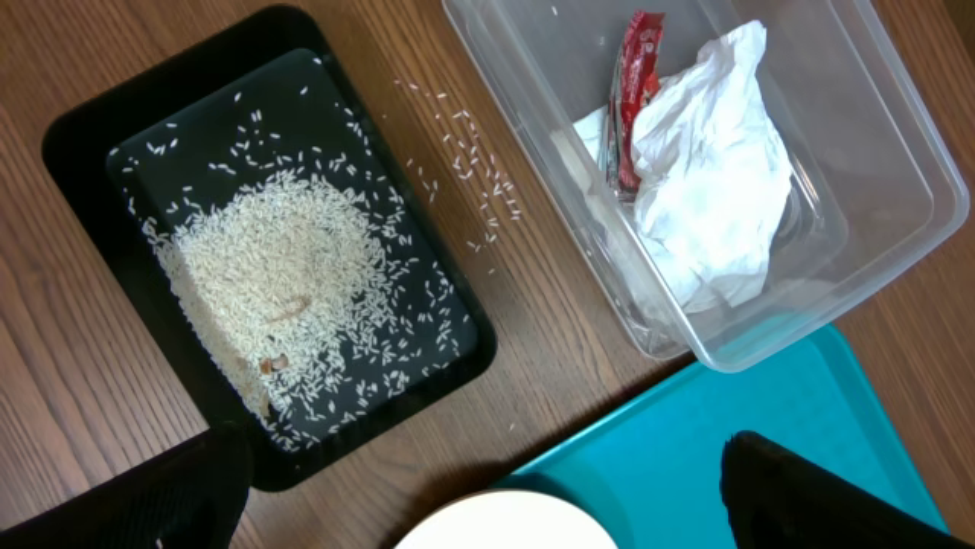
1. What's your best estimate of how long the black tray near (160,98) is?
Roughly 11.3 in
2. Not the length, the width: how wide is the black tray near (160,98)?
Roughly 7.7 in
